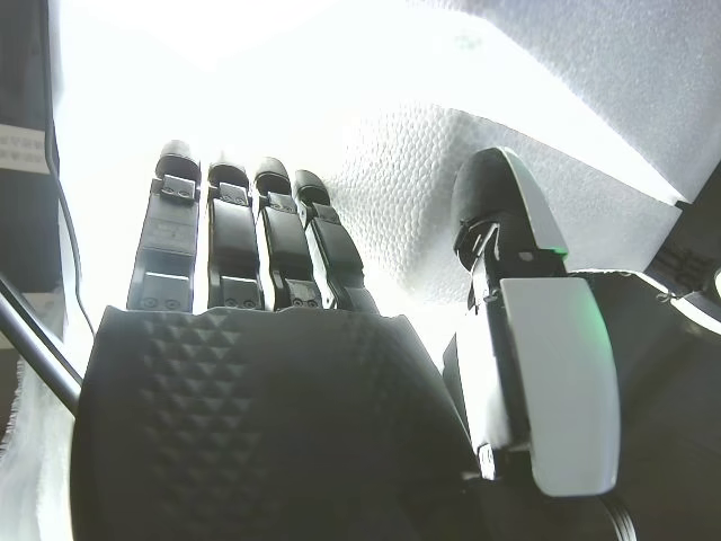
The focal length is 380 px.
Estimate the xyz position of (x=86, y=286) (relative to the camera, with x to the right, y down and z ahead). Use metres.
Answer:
(-0.294, -0.010, 0.379)

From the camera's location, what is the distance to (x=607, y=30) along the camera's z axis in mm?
175

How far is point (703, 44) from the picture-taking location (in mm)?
231

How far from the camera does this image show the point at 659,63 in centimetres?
21.6

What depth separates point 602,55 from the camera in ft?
0.596

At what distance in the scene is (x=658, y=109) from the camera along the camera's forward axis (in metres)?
0.240

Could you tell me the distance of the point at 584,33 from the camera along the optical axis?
0.167m

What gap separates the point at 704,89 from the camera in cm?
26.2

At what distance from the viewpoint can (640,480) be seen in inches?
35.44

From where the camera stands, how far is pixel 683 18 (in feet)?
0.673
